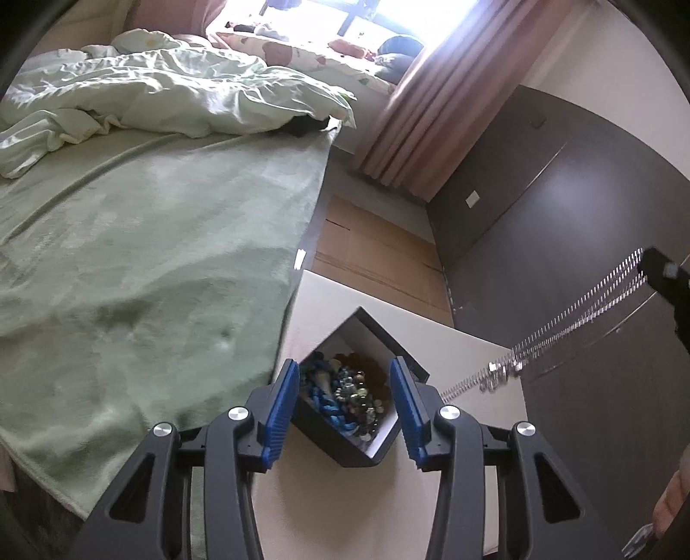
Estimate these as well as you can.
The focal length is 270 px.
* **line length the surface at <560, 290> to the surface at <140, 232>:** 41.9 in
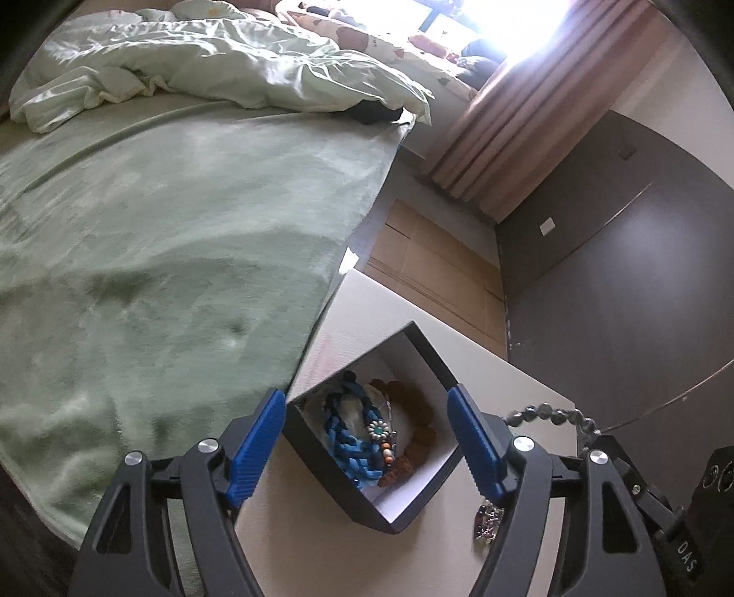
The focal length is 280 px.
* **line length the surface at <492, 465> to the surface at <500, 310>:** 50.3 in
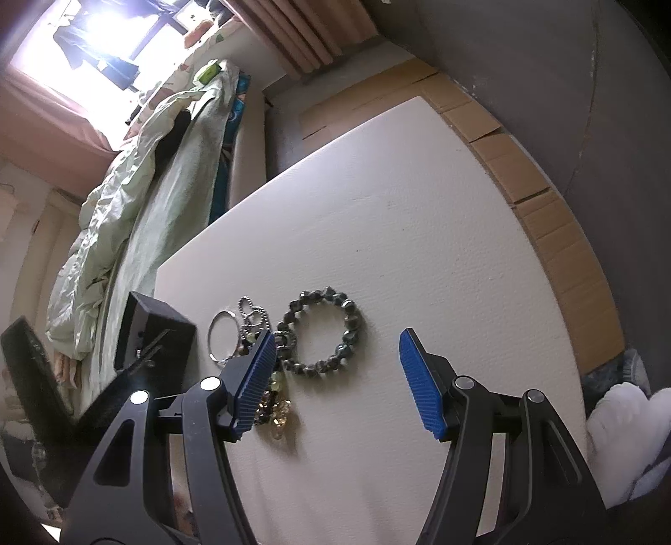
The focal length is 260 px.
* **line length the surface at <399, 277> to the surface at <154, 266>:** 16.8 in
